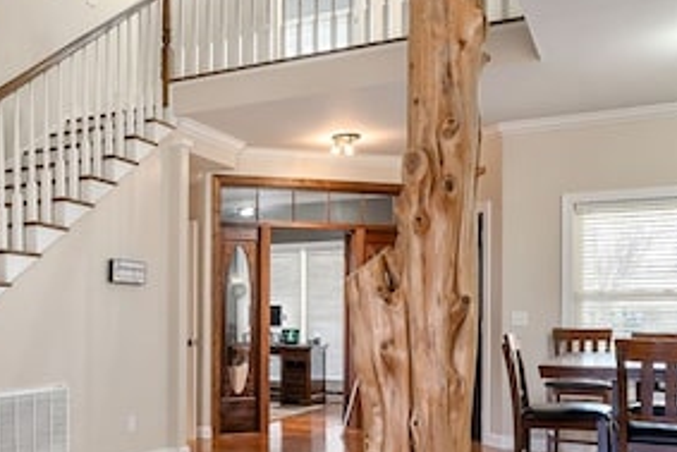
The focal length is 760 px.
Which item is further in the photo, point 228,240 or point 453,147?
point 228,240

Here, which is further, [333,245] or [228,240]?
[333,245]

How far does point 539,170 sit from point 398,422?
200 inches

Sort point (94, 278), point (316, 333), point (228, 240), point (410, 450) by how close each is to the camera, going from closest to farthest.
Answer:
1. point (410, 450)
2. point (94, 278)
3. point (228, 240)
4. point (316, 333)

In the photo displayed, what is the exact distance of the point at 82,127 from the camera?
5172mm

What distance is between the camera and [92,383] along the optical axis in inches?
193

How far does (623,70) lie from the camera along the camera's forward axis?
216 inches

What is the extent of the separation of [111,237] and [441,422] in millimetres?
3841

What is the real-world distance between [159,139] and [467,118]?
13.8 ft

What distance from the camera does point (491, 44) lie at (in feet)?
17.3

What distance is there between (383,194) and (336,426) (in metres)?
2.40

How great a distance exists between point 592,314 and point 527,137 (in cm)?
152

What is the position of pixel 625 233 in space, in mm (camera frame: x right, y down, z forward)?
(2140, 96, 6378)

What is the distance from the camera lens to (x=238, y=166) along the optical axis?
23.2ft

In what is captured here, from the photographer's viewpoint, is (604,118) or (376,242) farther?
(376,242)

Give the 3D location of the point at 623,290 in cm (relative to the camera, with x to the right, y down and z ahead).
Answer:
(213, 53, 632)

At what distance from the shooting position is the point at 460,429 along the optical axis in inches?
72.3

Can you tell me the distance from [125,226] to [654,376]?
3.46m

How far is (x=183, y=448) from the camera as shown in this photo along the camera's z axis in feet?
18.6

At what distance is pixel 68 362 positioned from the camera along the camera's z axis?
15.4 feet

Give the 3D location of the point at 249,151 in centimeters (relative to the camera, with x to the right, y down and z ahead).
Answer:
(-85, -67, 714)

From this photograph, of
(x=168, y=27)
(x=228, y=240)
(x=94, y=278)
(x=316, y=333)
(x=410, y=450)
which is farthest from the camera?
(x=316, y=333)

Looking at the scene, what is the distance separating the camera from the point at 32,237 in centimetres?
436
